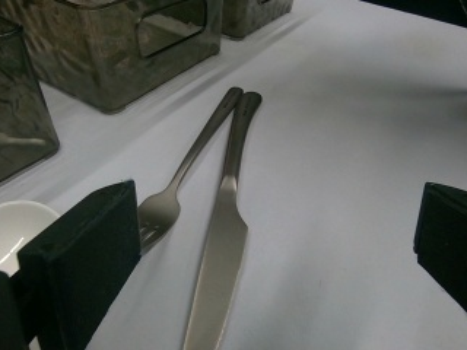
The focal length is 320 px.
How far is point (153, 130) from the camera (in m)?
0.231
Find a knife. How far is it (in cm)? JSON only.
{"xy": [225, 245], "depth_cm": 17.0}
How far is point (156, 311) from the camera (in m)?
0.143
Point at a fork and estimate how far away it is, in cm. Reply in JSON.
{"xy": [159, 207], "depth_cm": 18.1}
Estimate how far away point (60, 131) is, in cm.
21.8
